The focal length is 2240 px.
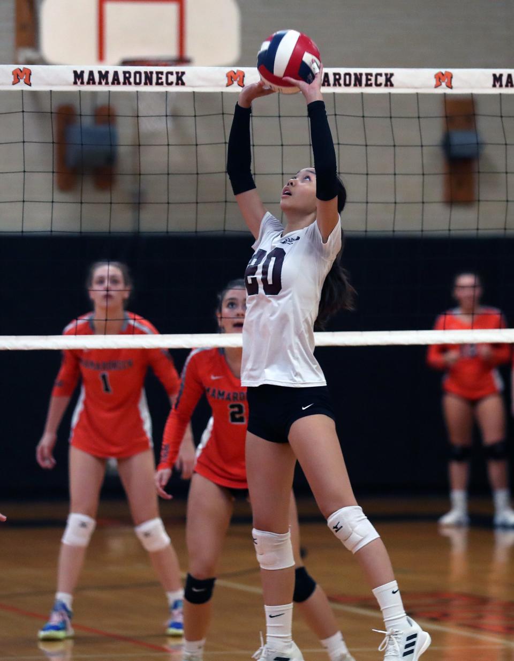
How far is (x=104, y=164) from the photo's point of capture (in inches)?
841

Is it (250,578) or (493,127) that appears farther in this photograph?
(493,127)

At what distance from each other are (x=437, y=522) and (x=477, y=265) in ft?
10.3

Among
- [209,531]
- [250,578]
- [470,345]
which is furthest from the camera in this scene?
[470,345]

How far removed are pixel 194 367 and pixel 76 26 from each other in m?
9.57

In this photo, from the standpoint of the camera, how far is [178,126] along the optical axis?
21.6m

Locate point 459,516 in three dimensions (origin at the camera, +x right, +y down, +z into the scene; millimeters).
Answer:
(1782, 1636, 19719)

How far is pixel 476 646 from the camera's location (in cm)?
1088

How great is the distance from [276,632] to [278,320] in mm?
1202

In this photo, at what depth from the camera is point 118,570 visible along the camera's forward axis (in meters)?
15.5

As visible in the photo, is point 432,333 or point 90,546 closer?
point 432,333

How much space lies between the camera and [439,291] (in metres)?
21.6

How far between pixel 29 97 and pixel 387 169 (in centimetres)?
363

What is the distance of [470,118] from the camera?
22641mm

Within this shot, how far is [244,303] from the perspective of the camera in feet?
33.9

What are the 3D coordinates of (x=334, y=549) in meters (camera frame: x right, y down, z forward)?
(0.60, 1.68, 17.22)

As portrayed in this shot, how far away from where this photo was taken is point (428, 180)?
74.5ft

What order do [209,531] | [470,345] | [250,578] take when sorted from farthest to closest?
1. [470,345]
2. [250,578]
3. [209,531]

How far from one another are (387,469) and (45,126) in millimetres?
4712

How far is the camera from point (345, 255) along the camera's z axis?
2053cm

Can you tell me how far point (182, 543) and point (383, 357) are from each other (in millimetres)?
4685

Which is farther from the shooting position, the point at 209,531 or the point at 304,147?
the point at 304,147

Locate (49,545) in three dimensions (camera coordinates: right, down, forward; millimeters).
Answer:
(-1624, 1678, 17547)
